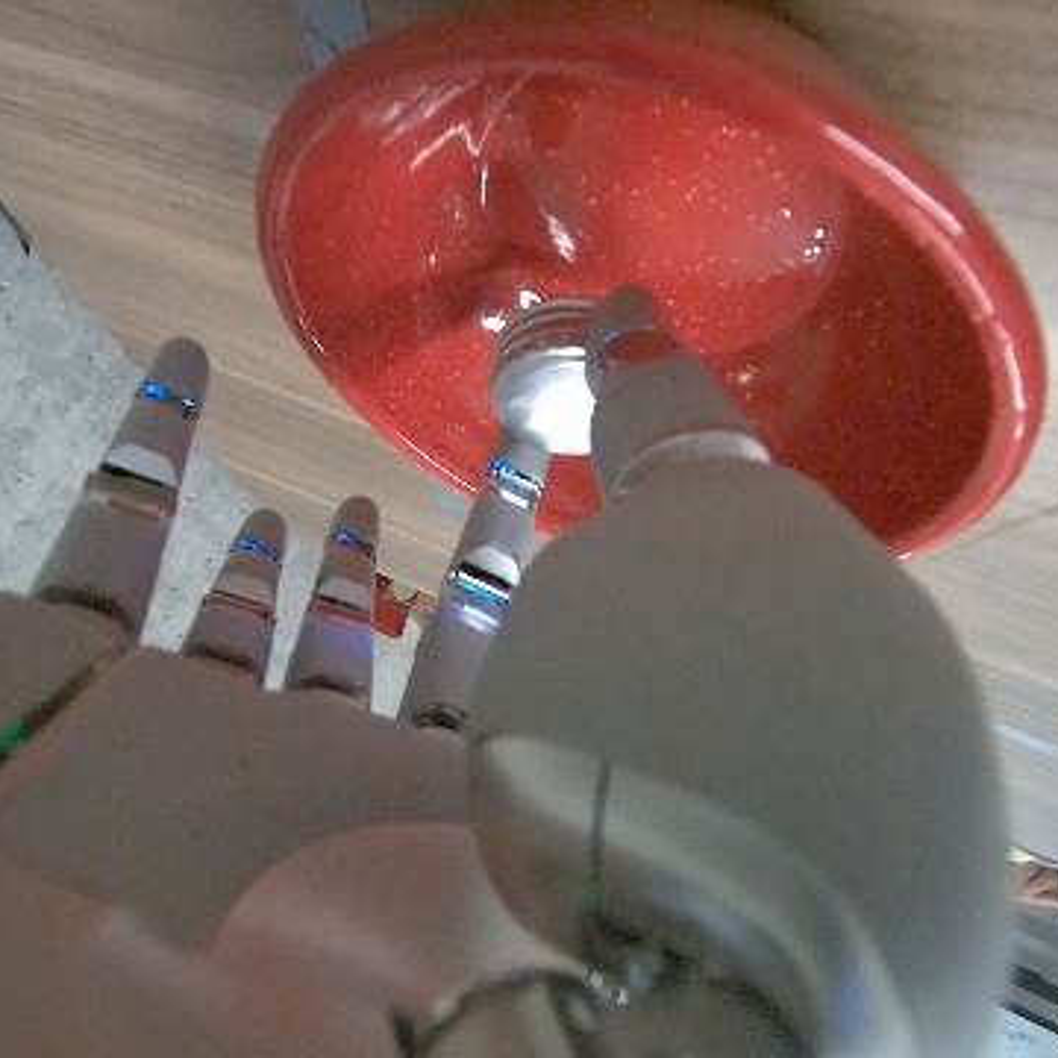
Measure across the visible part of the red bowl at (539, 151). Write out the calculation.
Physical size ≈ 12.8 cm
Edge pixels: (261, 198), (1034, 313)
Size in the image = √((1034 - 261)² + (313 - 198)²) = 782 px
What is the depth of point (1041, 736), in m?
0.336
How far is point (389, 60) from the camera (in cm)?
9.3
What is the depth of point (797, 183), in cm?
14.0
